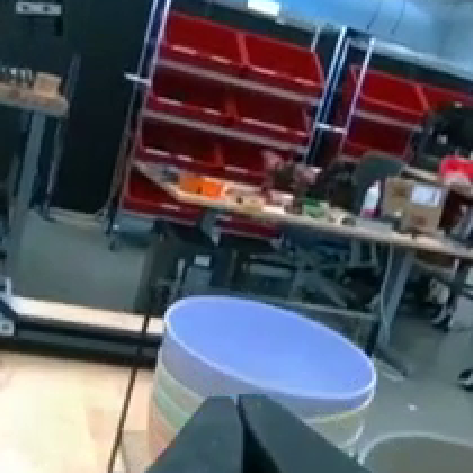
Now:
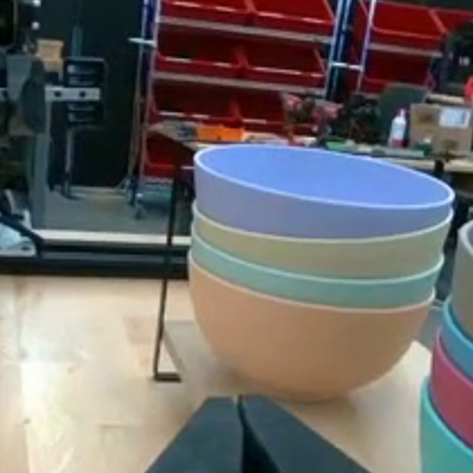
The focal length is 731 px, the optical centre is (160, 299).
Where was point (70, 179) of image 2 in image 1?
[50, 199]
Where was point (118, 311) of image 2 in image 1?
[83, 401]
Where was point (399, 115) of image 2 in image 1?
[374, 186]
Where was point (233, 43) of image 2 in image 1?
[225, 93]
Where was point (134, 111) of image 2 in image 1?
[121, 143]
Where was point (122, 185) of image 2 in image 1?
[100, 213]
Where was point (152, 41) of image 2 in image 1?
[146, 80]
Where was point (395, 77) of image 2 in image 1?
[376, 145]
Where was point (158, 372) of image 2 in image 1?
out of view
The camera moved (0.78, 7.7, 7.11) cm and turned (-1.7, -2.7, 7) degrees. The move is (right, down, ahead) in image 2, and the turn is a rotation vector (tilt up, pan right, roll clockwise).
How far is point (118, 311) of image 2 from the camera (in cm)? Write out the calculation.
In image 1: (83, 401)
Lens distortion: small
Corrected for the turn = (83, 401) rotated by (1.7, 2.7, -7) degrees = (129, 385)
Parallax in y = 385 - 311 = 74 px
Pixels from centre = 385 - 299 = 86 px
Depth = (focal length * move down - pixels from centre * move ahead) / parallax = (731 * 7.7 - 86 * 7.11) / 74 = (5628.7 - 611.46) / 74 = 5017.24 / 74 = 67.8 cm
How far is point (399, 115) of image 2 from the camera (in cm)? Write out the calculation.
In image 1: (374, 186)
Lens distortion: small
Corrected for the turn = (374, 186) rotated by (1.7, 2.7, -7) degrees = (396, 134)
Parallax in y = 134 - 115 = 19 px
Pixels from centre = 134 - 299 = -165 px
Depth = (focal length * move down - pixels from centre * move ahead) / parallax = (731 * 7.7 - (-165) * 7.11) / 19 = (5628.7 - (-1173.15)) / 19 = 6801.85 / 19 = 358.0 cm
